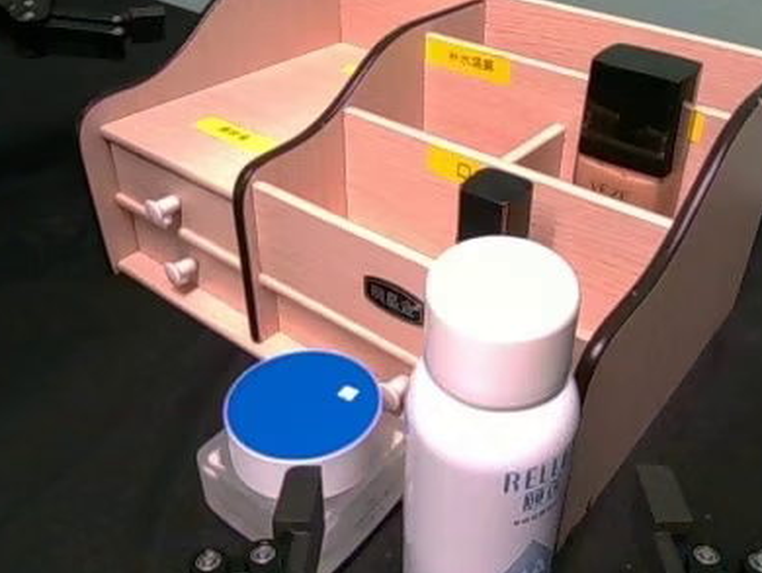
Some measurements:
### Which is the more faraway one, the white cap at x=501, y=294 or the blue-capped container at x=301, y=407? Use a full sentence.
Looking at the white cap at x=501, y=294 and the blue-capped container at x=301, y=407, the one further back is the blue-capped container.

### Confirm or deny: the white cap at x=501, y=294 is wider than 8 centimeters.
no

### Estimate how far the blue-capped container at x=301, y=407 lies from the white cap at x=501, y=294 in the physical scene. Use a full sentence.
The 3D distance between the white cap at x=501, y=294 and the blue-capped container at x=301, y=407 comes to 11.6 centimeters.

